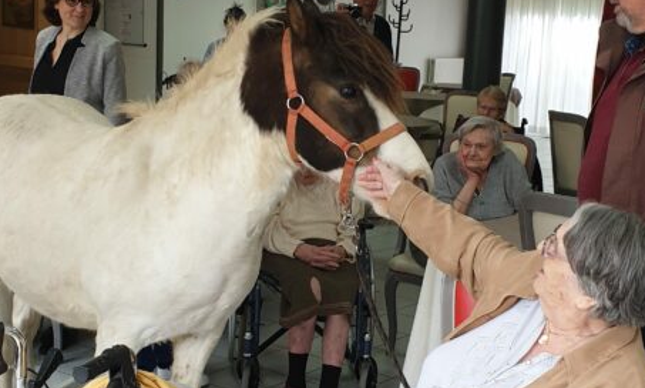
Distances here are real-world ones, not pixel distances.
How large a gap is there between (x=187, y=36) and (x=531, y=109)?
7855 millimetres

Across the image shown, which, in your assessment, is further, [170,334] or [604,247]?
[170,334]

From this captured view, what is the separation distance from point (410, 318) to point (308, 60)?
3.36m

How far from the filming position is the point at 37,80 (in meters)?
4.44

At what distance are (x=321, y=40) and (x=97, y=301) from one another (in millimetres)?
894

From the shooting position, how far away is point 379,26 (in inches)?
211

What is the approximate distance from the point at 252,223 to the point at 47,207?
622mm

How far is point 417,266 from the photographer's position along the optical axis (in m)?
4.52

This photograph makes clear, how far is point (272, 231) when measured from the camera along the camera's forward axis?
13.2ft

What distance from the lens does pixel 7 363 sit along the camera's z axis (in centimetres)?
173

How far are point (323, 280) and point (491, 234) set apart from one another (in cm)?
173

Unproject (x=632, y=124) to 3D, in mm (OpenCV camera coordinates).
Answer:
(697, -155, 2214)

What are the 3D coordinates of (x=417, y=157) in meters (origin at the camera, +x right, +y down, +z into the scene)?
(0.22, -0.08, 2.27)

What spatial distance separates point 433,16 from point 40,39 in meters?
14.0

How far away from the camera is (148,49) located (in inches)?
501

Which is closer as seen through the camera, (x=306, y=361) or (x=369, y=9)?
(x=306, y=361)

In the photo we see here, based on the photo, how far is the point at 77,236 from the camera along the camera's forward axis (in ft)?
8.47

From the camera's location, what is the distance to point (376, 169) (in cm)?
226

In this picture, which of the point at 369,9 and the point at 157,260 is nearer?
the point at 157,260

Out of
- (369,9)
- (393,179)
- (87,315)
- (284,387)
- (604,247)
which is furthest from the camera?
(369,9)

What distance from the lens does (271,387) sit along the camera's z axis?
4290 millimetres

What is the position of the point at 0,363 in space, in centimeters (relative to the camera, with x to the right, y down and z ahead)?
(-53, 28, 163)

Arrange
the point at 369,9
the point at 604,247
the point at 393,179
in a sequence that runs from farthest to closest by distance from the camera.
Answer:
1. the point at 369,9
2. the point at 393,179
3. the point at 604,247
